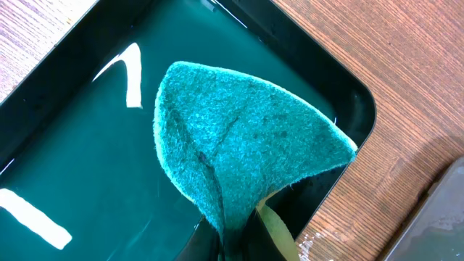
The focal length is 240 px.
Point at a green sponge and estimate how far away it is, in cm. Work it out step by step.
Location: (245, 140)
Opposite edges: (175, 186), (286, 91)
Size in the image = √((286 − 175)² + (186 − 91)²) = 146 px
Real size ≈ 4.7 cm
Distance = focal length × real size ÷ size in the image = 240 × 4.7 ÷ 146 = 7.7 cm
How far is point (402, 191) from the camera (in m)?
0.216
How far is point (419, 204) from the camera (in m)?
0.217
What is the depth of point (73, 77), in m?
0.160
